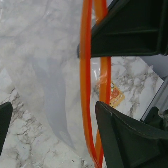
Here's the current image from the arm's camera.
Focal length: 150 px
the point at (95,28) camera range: 16.0 centimeters
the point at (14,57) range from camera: 42.9 centimeters
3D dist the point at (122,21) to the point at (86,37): 3.8 centimeters
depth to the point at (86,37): 15.5 centimeters
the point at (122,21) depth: 15.5 centimeters
